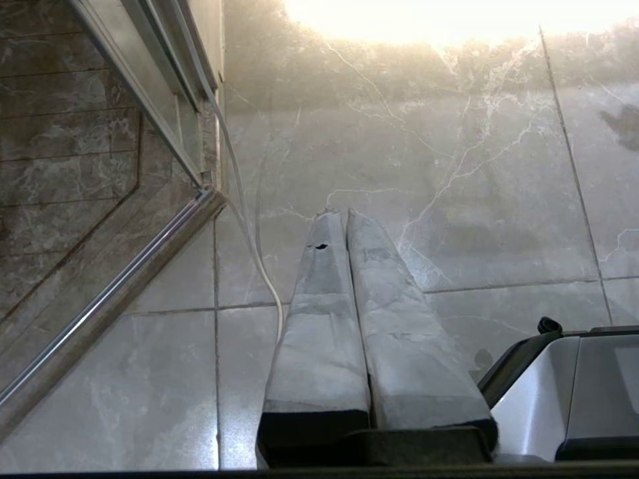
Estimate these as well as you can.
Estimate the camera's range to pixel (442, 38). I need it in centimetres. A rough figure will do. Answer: 76cm
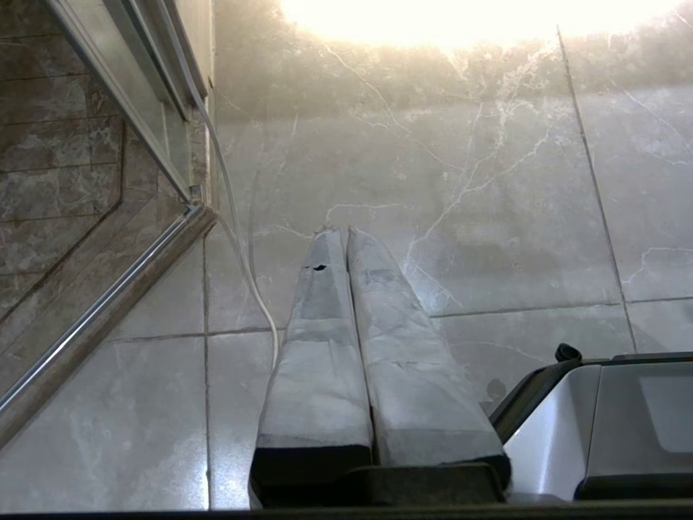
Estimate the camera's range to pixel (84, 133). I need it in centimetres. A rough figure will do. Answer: 66cm
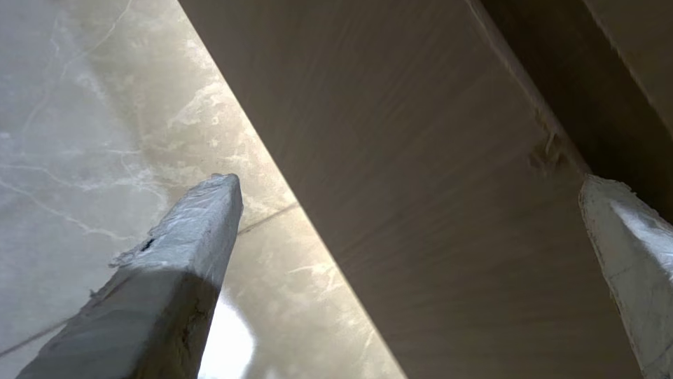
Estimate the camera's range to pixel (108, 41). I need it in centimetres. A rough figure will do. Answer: 60cm
